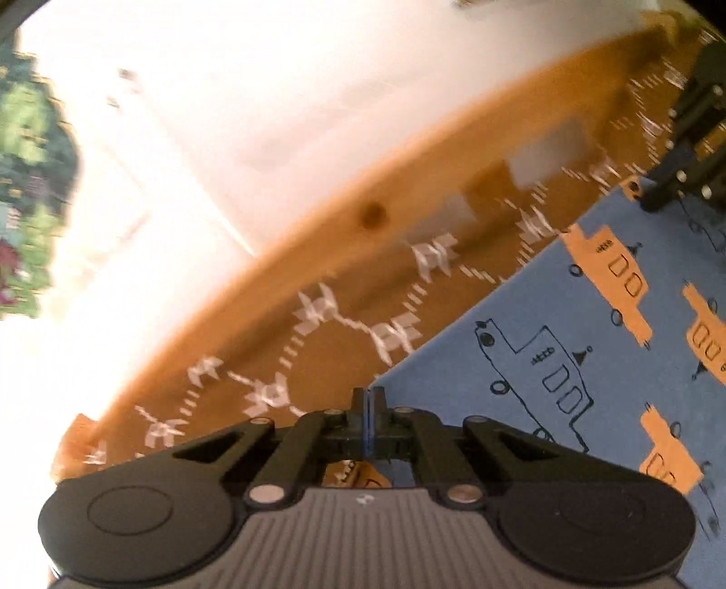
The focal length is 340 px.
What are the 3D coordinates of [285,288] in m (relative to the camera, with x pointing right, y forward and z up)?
(-0.067, 0.275, 0.019)

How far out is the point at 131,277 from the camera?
29.9 centimetres

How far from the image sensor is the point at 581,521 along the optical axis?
0.045 meters

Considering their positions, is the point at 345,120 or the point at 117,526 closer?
the point at 117,526

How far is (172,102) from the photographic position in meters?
0.229

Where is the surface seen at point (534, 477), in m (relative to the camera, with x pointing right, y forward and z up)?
(0.038, 0.062, -0.037)

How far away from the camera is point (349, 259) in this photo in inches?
10.63

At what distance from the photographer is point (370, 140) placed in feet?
0.985

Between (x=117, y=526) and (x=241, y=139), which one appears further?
(x=241, y=139)

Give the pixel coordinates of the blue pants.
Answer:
[567, 363]

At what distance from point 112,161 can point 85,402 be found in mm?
336

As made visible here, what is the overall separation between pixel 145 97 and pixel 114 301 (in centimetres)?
22.3

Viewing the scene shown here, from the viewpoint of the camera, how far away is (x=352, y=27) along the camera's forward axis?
0.781 ft

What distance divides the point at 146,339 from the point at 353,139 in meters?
0.319

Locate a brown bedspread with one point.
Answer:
(318,363)

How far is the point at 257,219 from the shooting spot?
1.024 feet

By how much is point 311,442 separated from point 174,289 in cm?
31.2

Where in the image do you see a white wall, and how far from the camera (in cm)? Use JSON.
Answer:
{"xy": [272, 91], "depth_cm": 25.4}

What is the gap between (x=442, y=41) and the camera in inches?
10.26

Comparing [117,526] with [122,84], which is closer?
[117,526]
